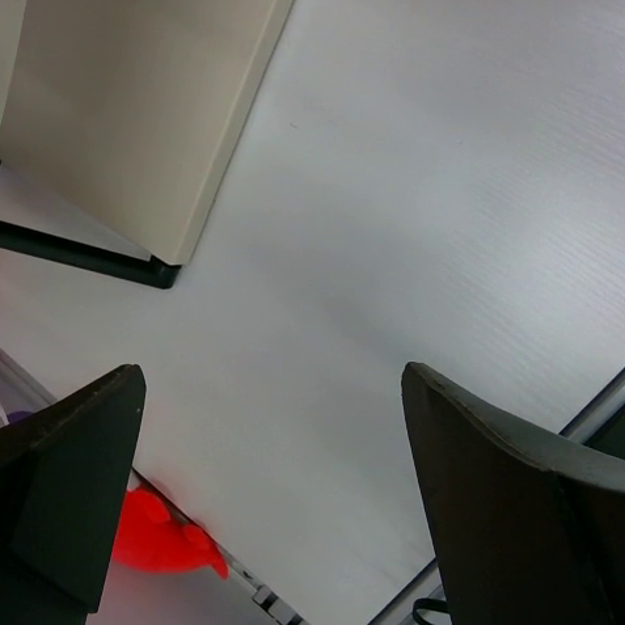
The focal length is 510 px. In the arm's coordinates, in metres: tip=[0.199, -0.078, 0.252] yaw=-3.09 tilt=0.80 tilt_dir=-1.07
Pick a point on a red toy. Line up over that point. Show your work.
Red toy: at (153, 543)
Going straight down, the gripper lands at: (412, 286)
Error right in the picture ~ -0.219 m
Error up in the picture ~ -0.245 m
Picture right, in the arm's axes = (cos(yaw), sin(yaw)) = (cos(-3.09), sin(-3.09)) = (-0.999, -0.052)
Picture up, in the arm's axes = (-sin(yaw), cos(yaw)) = (0.052, -0.999)
Move = error right * picture right + error up * picture up = -0.219 * (-0.999, -0.052) + (-0.245) * (0.052, -0.999) = (0.206, 0.256) m
Goal = tip + move = (0.199, -0.078) + (0.206, 0.256) = (0.405, 0.178) m
Distance to move = sqrt(0.206**2 + 0.256**2) = 0.329 m
Lined up to begin with (within 0.02 m)? 0.329 >= 0.02, so no
